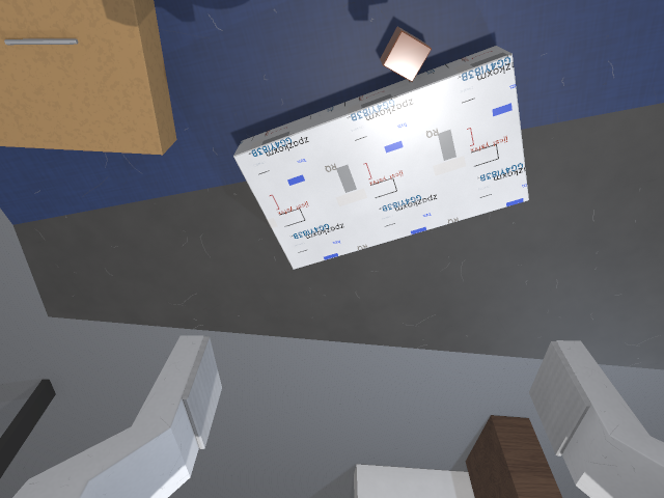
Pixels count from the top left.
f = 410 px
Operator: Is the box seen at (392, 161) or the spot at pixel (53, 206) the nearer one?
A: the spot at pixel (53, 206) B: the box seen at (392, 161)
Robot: B
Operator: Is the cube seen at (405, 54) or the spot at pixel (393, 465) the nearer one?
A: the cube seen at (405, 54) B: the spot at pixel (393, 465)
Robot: A
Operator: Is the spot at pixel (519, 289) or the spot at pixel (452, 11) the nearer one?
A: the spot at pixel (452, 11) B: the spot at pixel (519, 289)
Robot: A
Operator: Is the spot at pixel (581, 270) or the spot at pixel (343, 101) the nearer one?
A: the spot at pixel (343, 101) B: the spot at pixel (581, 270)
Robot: A
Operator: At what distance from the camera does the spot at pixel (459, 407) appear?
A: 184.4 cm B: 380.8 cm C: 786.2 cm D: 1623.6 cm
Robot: A
